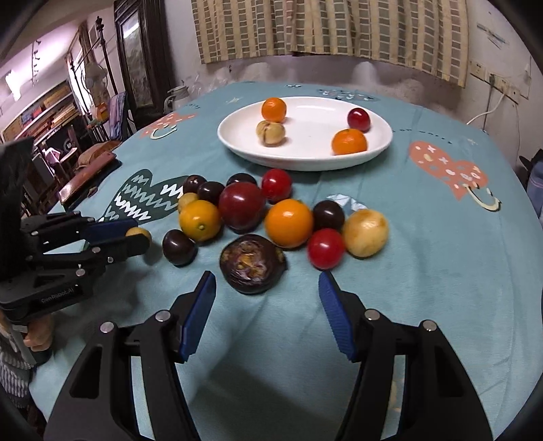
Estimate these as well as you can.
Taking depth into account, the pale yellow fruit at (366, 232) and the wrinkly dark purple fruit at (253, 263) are 85mm apart.
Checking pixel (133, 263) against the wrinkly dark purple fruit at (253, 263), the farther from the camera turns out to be pixel (133, 263).
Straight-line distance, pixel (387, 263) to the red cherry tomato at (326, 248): 56mm.
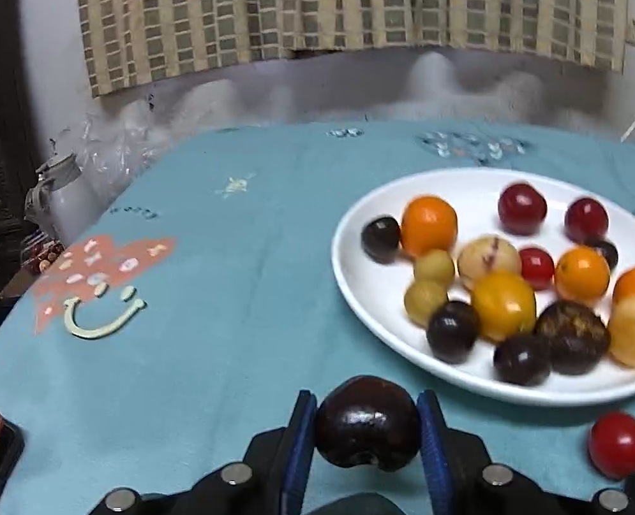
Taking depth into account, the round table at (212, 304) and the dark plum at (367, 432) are 185mm apart.
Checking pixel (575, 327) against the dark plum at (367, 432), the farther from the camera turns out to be pixel (575, 327).
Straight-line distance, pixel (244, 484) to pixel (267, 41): 933mm.
